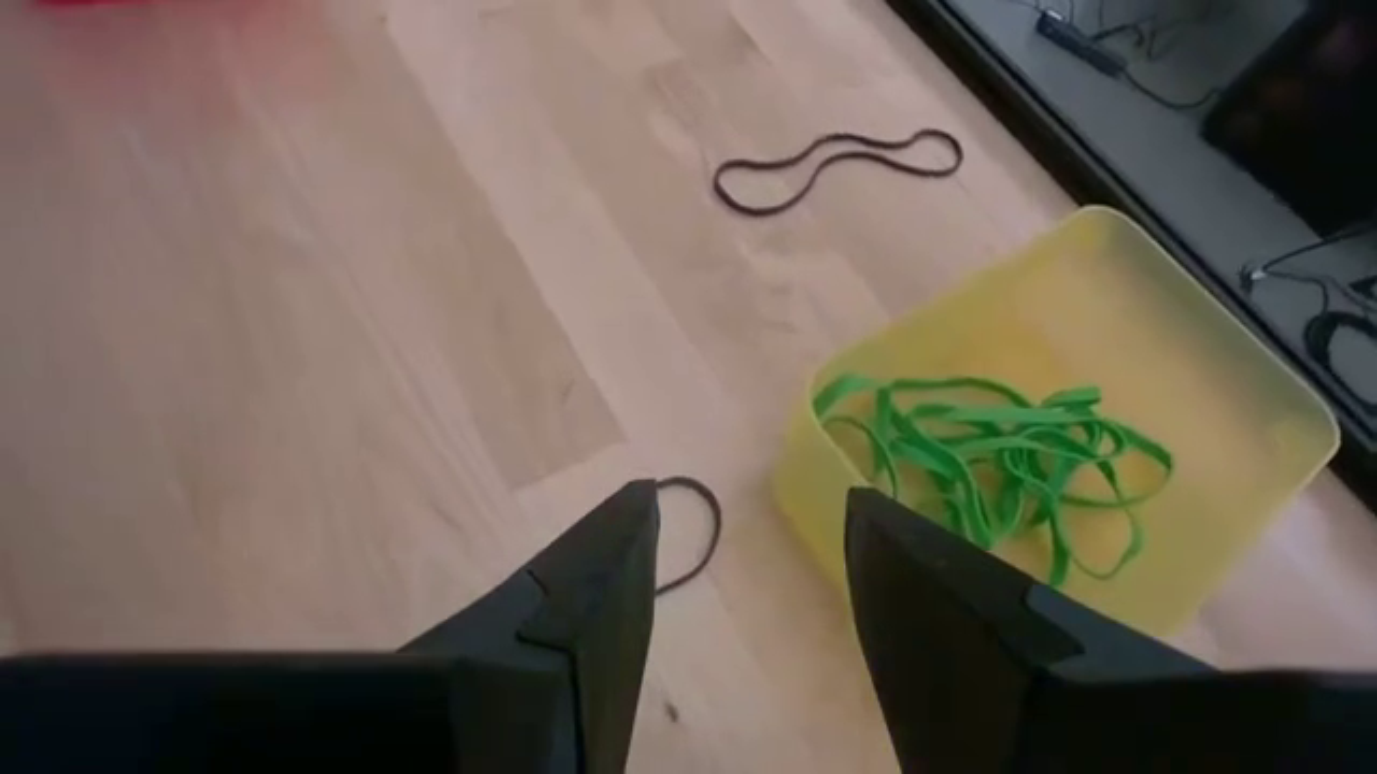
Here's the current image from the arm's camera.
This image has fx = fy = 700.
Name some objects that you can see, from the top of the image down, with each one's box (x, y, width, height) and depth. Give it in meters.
- yellow plastic container: [775, 209, 563, 427], 0.317 m
- black cable: [1304, 312, 73, 101], 1.705 m
- green rubber band: [811, 374, 362, 213], 0.276 m

